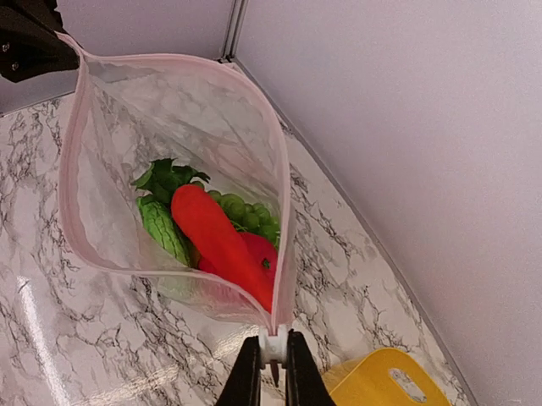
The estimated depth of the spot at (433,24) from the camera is 12.7in.
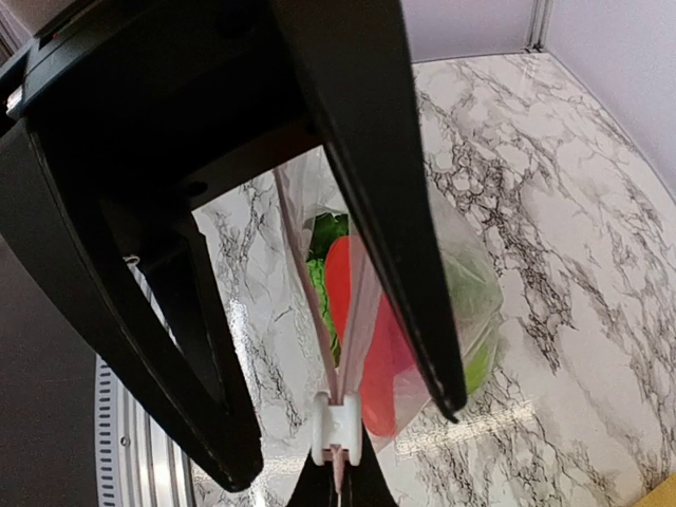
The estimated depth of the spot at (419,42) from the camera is 24.5in.
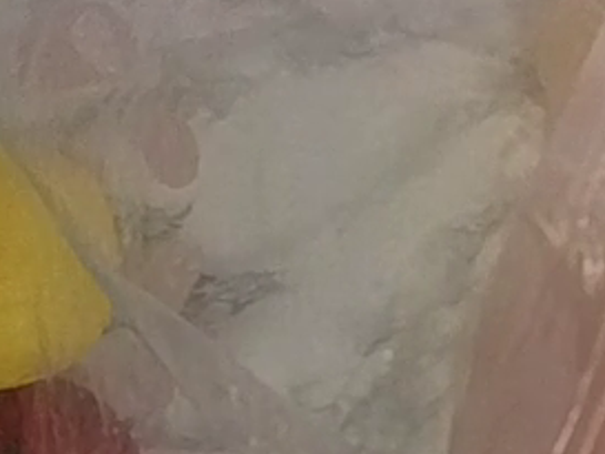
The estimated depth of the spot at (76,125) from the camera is 12.1in.
